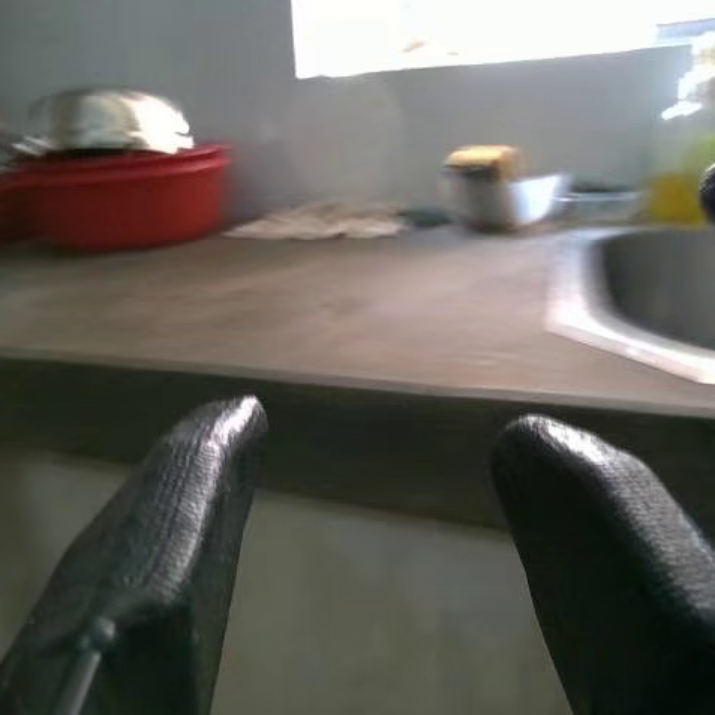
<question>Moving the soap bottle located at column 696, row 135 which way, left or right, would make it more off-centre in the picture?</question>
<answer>right</answer>
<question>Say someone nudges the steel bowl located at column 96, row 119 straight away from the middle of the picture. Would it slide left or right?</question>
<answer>left</answer>
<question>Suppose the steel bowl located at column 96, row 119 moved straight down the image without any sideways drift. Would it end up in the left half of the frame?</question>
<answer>yes</answer>
